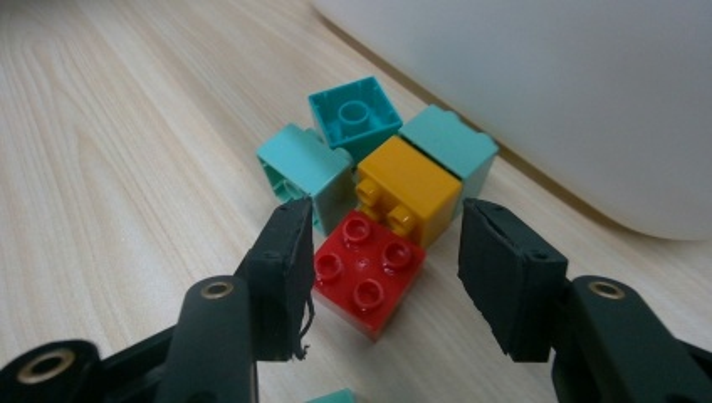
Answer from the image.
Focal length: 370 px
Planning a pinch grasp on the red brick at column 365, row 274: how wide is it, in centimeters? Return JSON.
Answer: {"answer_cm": 3.1}
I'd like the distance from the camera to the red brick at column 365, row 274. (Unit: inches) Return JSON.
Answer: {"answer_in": 4.7}
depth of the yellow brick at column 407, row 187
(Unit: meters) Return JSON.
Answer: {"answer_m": 0.122}
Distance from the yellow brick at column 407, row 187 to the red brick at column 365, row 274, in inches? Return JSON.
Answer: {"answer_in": 1.3}
